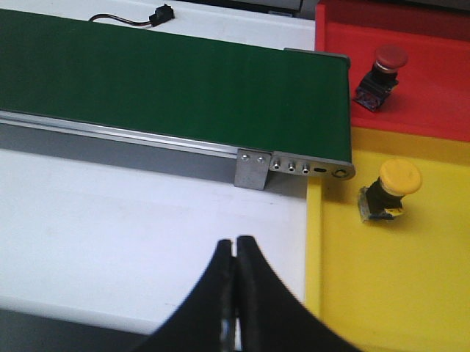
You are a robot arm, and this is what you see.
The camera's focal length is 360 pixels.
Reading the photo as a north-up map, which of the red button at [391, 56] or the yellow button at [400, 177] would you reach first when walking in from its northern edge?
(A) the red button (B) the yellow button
A
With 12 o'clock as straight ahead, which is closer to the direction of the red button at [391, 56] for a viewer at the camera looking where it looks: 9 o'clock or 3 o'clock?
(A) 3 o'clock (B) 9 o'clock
A
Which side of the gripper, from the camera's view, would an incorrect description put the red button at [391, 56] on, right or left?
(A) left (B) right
A
